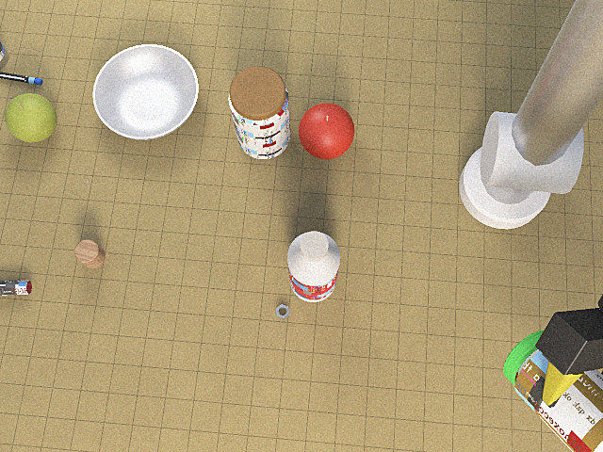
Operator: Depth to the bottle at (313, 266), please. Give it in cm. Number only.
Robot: 73.4
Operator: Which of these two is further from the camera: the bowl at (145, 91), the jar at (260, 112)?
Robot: bowl
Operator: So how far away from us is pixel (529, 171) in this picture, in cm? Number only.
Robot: 75.7
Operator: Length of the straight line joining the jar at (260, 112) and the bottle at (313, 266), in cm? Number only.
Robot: 19.7
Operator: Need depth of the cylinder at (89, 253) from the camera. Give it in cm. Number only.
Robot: 85.1
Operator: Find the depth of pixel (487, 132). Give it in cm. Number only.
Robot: 81.1
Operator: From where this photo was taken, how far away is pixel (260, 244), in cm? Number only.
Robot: 88.8
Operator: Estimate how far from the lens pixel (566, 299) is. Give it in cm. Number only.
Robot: 86.3
